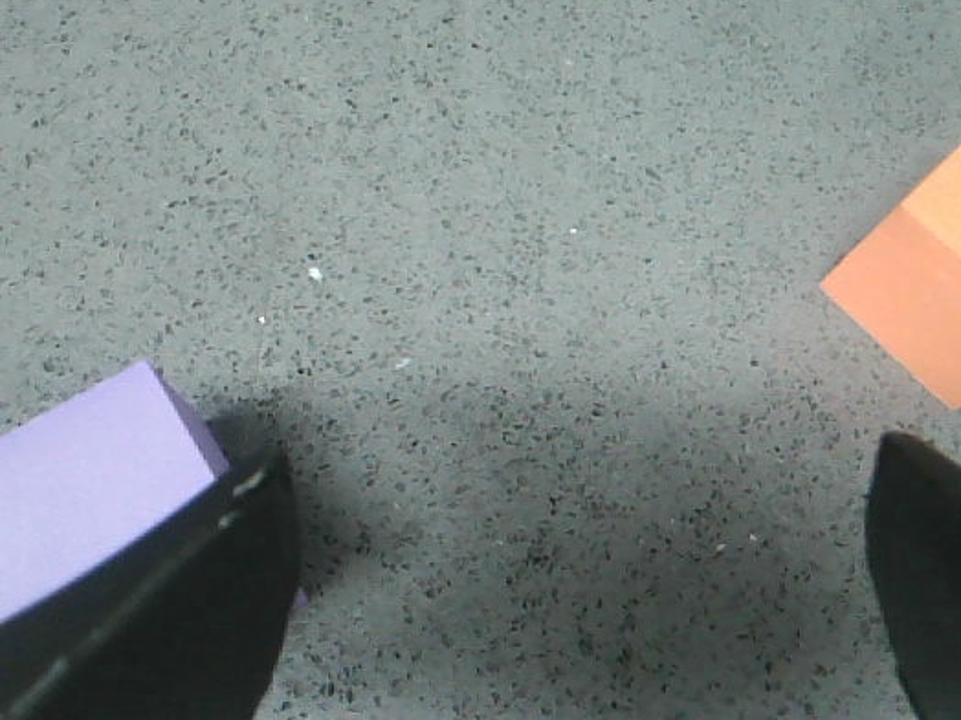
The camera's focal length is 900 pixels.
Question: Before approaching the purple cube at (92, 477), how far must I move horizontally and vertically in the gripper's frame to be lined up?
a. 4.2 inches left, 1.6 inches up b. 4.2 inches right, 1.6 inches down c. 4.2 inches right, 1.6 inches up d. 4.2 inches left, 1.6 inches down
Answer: d.

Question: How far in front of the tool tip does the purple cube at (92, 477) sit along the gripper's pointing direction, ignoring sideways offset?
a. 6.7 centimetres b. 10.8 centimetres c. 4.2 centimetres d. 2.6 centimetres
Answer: a.

